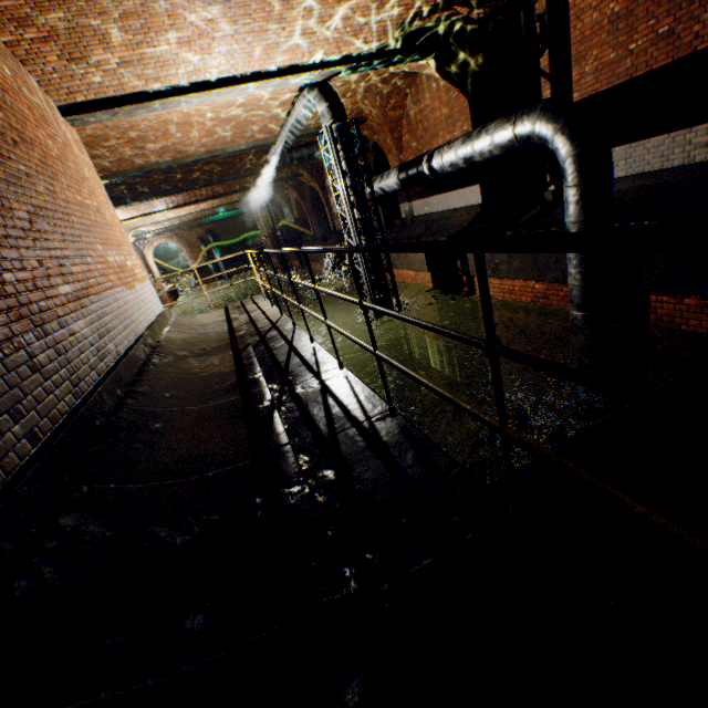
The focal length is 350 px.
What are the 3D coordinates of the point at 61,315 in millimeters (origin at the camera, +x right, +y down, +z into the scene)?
(-2691, -351, 3256)

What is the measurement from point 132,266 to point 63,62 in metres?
3.03

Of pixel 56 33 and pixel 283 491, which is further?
pixel 56 33

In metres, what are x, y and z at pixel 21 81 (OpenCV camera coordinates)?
(-4.49, -3.69, 4.79)

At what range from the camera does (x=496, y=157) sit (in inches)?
258

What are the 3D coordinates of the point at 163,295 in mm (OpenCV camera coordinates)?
(-13022, -3963, 24156)

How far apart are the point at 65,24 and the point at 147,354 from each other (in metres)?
4.48

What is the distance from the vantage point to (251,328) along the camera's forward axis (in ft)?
22.9

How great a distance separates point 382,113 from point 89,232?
10.7 metres

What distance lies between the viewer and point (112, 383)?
11.4ft

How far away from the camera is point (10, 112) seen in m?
4.00

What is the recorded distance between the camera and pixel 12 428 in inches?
83.5

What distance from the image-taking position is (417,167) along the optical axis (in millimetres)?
8438

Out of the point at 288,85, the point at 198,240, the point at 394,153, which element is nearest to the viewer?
the point at 288,85

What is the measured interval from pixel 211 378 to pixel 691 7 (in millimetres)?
8812

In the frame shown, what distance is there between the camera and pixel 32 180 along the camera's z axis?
3.83 m

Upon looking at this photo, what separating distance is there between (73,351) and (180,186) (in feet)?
48.6

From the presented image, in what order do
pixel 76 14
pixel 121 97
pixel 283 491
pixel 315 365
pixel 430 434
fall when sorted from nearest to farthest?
pixel 283 491, pixel 315 365, pixel 76 14, pixel 121 97, pixel 430 434

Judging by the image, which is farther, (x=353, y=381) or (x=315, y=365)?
(x=315, y=365)

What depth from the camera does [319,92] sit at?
7.90 m

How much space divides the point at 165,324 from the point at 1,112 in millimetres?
3763

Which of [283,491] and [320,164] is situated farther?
[320,164]

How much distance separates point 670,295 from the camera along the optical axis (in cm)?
499
